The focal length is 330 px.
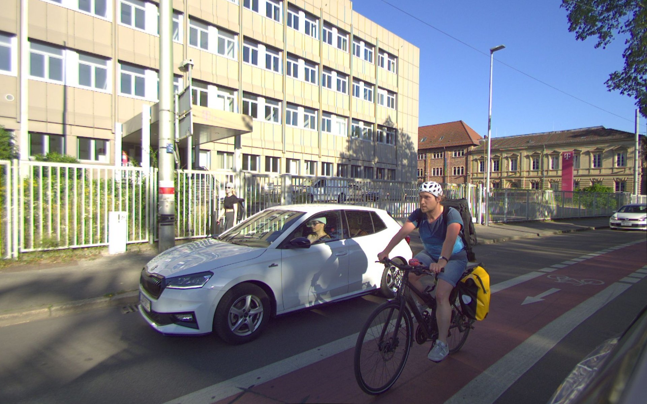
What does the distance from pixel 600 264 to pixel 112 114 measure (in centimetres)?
2588

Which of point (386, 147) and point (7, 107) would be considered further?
point (386, 147)

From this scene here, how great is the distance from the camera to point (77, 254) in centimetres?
720

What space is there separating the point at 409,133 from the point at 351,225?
144 ft

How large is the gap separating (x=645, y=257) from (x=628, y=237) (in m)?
6.04

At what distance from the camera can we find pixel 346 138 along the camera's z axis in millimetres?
37918

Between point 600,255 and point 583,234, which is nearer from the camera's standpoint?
point 600,255

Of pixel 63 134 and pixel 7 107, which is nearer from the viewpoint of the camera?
pixel 7 107

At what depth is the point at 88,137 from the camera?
71.5ft

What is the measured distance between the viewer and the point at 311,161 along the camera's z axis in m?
36.0

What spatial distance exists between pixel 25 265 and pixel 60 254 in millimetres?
747

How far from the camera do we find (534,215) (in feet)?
68.2

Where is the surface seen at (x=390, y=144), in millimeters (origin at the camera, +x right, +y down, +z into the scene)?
(9288, -6743, 43629)

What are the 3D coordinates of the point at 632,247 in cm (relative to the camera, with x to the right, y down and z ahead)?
(957, 146, 1022)

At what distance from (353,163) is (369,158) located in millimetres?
2634

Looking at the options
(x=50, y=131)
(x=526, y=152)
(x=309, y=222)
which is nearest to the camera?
(x=309, y=222)

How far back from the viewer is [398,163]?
44708mm

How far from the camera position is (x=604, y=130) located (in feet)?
171

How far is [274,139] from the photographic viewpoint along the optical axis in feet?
103

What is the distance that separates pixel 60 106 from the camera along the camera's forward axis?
67.7 ft

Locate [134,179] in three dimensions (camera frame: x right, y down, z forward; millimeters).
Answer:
(-4472, -429, 8093)

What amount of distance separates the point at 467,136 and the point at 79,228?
69.7 meters

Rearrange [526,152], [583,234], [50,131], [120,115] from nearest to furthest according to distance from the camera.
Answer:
[583,234]
[50,131]
[120,115]
[526,152]
